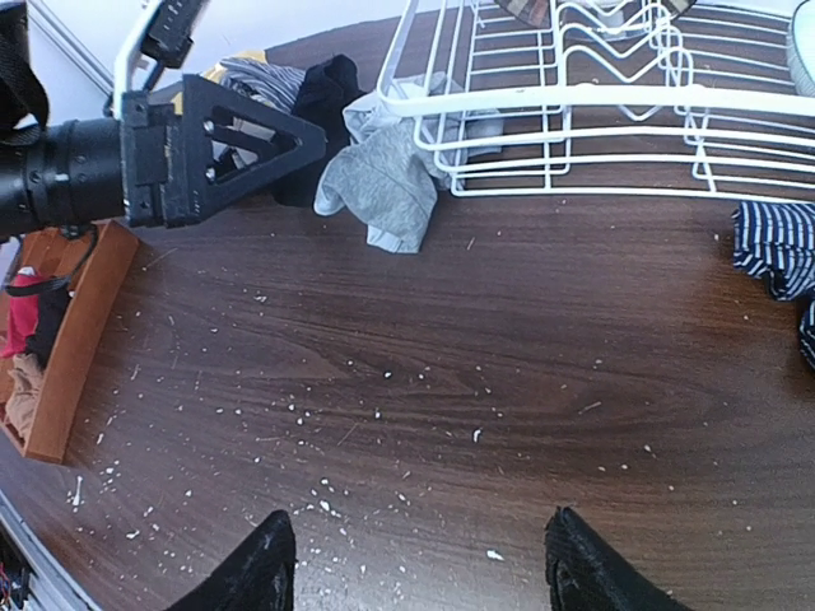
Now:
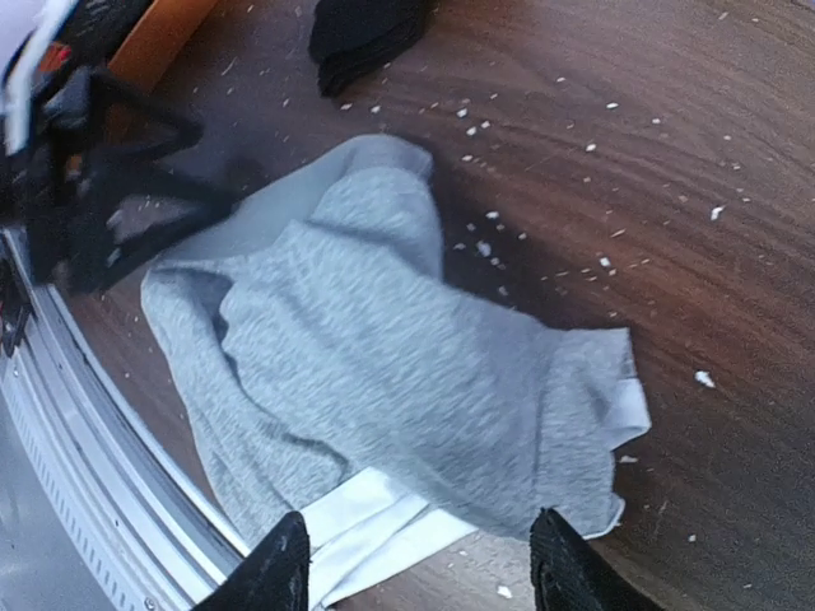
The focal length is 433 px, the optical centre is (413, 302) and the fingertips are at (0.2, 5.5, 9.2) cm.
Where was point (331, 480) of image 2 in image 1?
out of view
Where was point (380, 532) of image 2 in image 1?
out of view
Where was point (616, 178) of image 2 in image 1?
[399, 434]
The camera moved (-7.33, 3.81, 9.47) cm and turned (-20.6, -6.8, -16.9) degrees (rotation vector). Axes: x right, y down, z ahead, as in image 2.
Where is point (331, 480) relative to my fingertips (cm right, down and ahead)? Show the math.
Match in image 1: out of view, so can't triangulate
Estimated depth: about 16.7 cm
Right of the camera: about -3.4 cm
Down from the camera: about 7.4 cm
From the fingertips = (right, down, depth) - fingertips = (-3.4, 7.4, 16.7) - (0.2, 5.5, 9.2) = (-3.6, 1.9, 7.5) cm
Between the fingers? no
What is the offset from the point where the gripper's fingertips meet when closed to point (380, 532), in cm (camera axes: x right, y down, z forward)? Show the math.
Match in image 1: out of view, so can't triangulate
Estimated depth: about 16.2 cm
Right of the camera: about -1.4 cm
Down from the camera: about 9.6 cm
From the fingertips = (right, down, depth) - fingertips = (-1.4, 9.6, 16.2) - (0.2, 5.5, 9.2) = (-1.6, 4.1, 7.0) cm
Between the fingers? no
